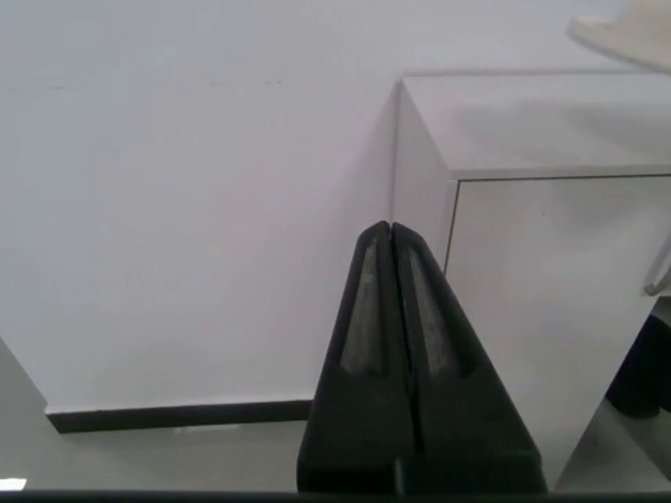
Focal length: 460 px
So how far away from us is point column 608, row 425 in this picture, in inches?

34.6 inches

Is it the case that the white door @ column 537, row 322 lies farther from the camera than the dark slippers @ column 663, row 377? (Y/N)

N

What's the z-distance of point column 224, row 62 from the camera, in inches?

22.8 inches

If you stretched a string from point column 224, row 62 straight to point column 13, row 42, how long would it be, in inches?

9.7 inches

